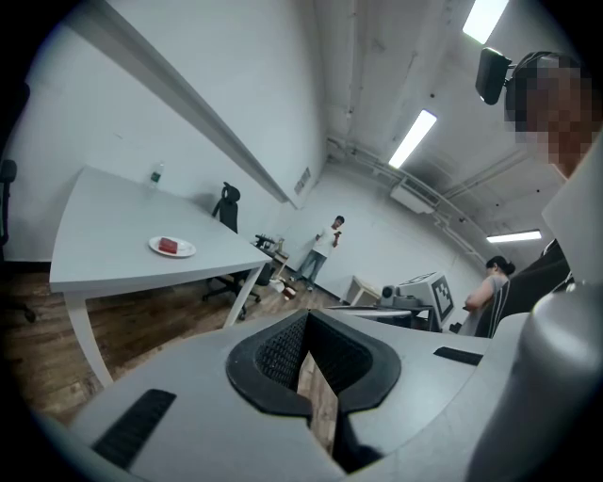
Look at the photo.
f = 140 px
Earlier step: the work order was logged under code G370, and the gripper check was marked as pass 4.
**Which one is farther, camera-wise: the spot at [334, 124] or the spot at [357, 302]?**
the spot at [357, 302]

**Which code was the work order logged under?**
G370

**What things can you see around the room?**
A table, a plate with a red item, a bottle, office chairs, a monitor, people and ceiling lights.

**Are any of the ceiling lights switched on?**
Yes, several ceiling lights are glowing.

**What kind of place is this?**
It looks like an office or workshop room with white walls and a wood-look floor.

